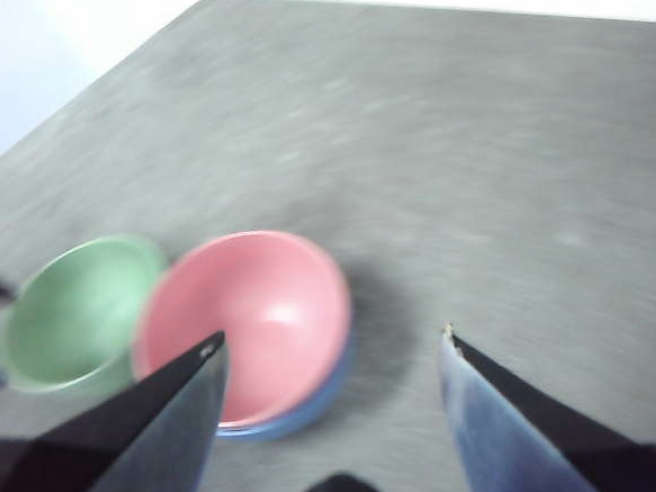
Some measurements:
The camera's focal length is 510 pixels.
Q: Where along the depth axis is the point at x=141, y=164, counting from the camera in cm?
A: 65.7
Q: Depth reading at the point at x=546, y=109 in cm?
A: 53.6
Q: What's the distance to the point at x=604, y=43 from the camera position in cm?
A: 57.9
